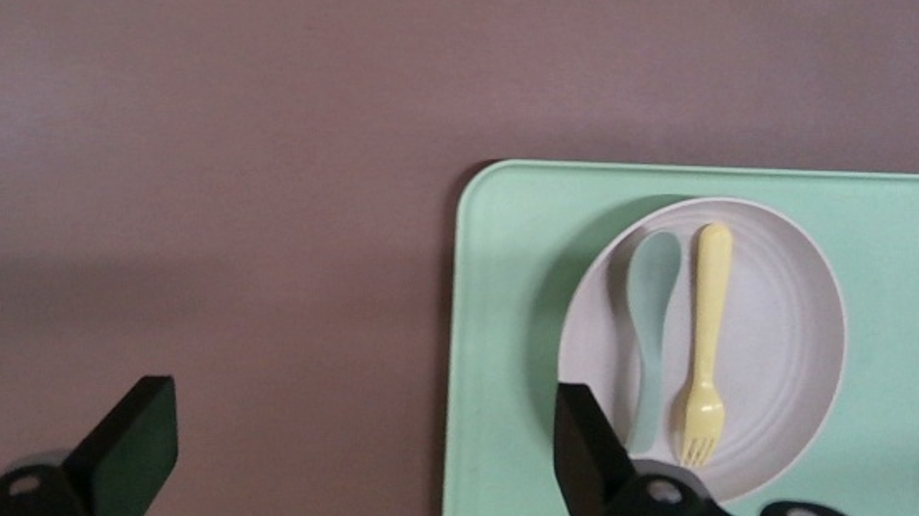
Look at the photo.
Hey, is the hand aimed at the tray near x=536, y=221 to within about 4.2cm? Nope
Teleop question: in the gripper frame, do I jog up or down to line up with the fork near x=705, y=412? down
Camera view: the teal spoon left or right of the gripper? right
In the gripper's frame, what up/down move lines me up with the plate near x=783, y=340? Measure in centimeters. down by 7.0
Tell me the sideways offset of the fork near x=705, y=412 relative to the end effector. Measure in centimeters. right by 19.9
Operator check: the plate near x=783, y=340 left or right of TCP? right
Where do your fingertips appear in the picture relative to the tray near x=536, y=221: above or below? Below
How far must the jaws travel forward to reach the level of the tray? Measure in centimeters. 22.7
